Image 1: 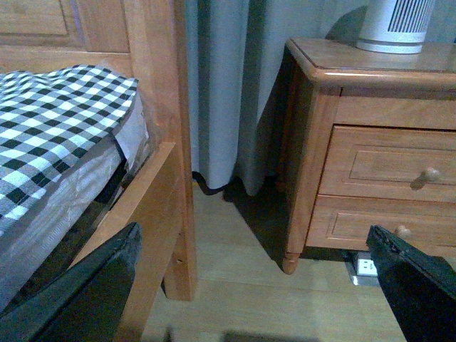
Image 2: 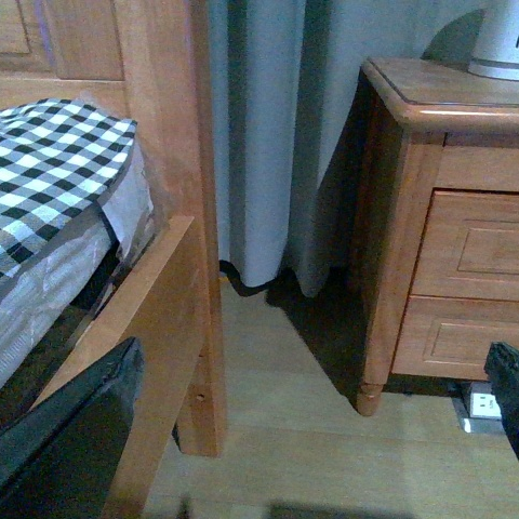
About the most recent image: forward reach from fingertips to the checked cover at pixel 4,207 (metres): 0.143
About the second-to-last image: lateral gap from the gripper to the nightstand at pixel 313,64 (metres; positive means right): +0.123
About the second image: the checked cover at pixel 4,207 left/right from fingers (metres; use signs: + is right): -0.157
